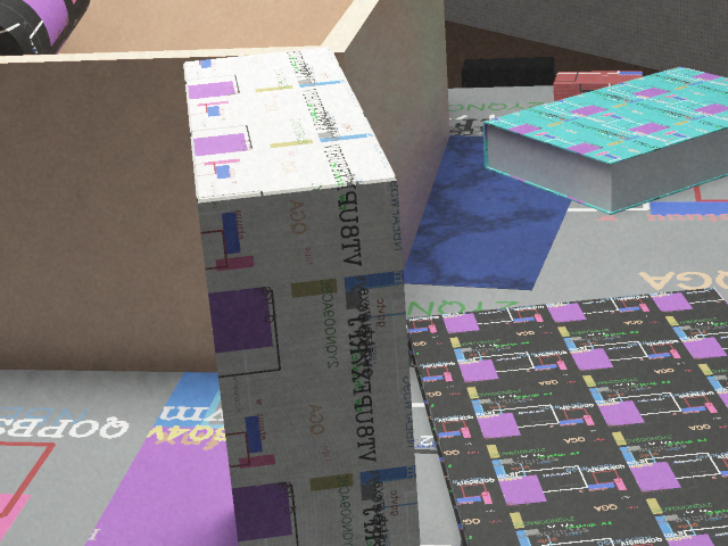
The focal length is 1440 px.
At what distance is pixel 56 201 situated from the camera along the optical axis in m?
0.731

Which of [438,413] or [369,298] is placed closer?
[369,298]

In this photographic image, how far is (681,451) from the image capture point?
62.6 cm

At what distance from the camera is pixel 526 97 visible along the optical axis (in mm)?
1183

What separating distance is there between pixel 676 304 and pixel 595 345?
0.212 feet

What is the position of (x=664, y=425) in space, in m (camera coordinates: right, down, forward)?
(0.134, 0.068, 0.646)

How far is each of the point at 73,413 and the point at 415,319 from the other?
186 mm

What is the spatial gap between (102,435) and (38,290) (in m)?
0.098

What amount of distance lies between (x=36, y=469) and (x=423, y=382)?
7.45 inches

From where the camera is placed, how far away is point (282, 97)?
1.635ft

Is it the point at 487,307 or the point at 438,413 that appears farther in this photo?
the point at 487,307

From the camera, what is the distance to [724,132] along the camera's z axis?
964mm

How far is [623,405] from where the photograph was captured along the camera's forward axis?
0.666m

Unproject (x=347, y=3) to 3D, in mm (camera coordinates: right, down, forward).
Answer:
(-12, -199, 1062)

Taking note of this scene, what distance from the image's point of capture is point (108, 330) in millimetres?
756

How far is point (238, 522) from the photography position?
44.8 centimetres
